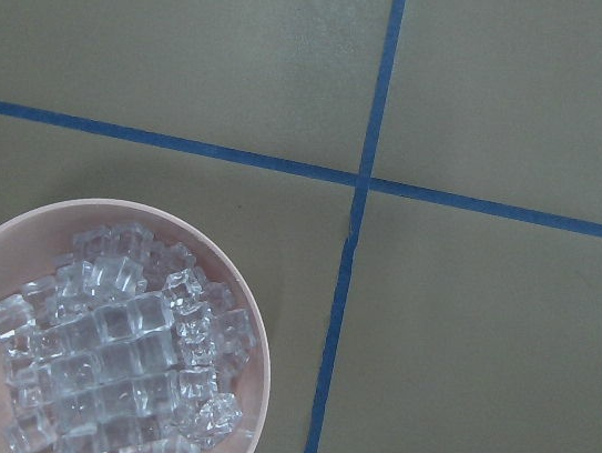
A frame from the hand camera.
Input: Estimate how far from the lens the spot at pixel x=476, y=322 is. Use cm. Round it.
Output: 39
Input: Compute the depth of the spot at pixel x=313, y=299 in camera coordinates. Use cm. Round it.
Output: 39
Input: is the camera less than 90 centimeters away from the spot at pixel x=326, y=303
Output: yes
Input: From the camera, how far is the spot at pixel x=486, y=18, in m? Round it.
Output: 0.42
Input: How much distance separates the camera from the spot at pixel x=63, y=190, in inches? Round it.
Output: 15
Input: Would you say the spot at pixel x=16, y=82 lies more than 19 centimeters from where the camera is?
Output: yes
